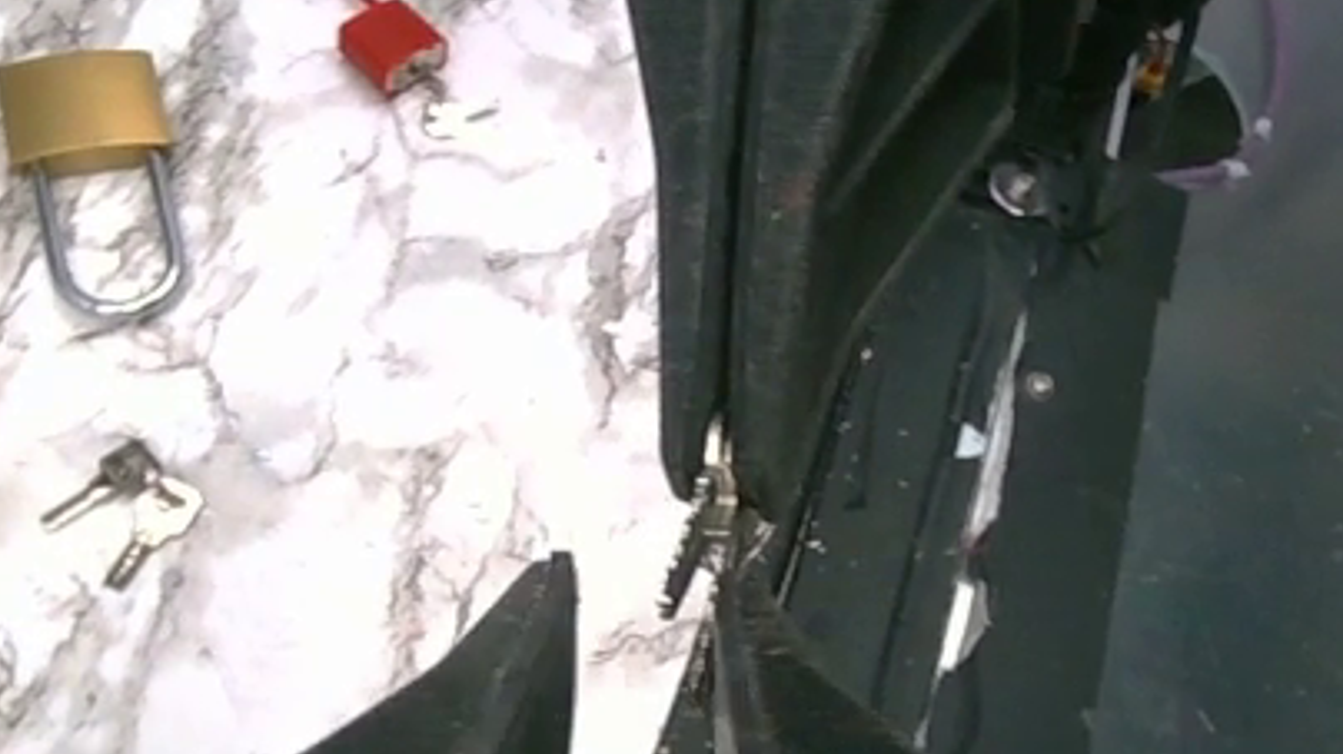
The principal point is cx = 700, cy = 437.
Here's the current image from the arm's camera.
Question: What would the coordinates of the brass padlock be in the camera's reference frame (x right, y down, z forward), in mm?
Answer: (-231, -123, 483)

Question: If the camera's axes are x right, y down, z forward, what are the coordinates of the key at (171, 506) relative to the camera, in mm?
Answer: (-180, 23, 443)

